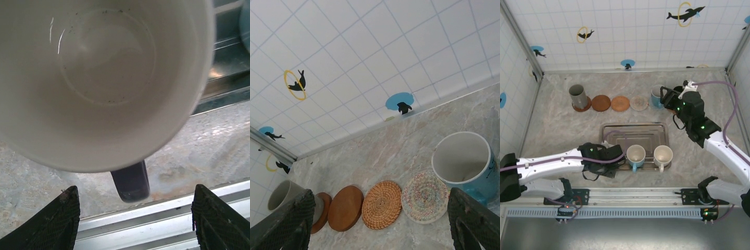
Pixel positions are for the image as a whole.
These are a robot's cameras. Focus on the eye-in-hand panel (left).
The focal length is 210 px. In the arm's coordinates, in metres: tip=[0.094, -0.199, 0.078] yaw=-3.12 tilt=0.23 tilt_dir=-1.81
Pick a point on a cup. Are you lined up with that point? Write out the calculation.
Cup: at (87, 78)
Spot straight below the gripper: (130, 144)
Error right in the picture ~ -0.030 m
Error up in the picture ~ 0.053 m
Picture right, in the arm's axes = (cos(yaw), sin(yaw)) = (cos(-3.12), sin(-3.12)) = (-1.000, -0.022)
Picture up, in the arm's axes = (-sin(yaw), cos(yaw)) = (0.022, -1.000)
Move = error right * picture right + error up * picture up = -0.030 * (-1.000, -0.022) + 0.053 * (0.022, -1.000) = (0.031, -0.052) m
New position = tip + move = (0.094, -0.199) + (0.031, -0.052) = (0.125, -0.251) m
Distance to move = sqrt(0.031**2 + (-0.052)**2) = 0.061 m
Lined up (within 0.02 m)? 0.061 >= 0.02, so no
